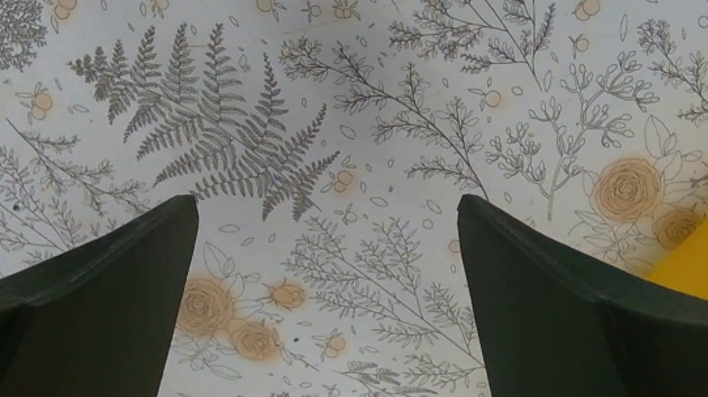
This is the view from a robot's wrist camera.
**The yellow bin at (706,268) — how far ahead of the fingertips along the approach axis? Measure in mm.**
About 38 millimeters.

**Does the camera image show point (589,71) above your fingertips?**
Yes.

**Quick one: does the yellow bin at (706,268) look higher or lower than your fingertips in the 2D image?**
Lower.

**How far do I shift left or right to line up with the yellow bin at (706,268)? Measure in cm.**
19.6 centimeters right.

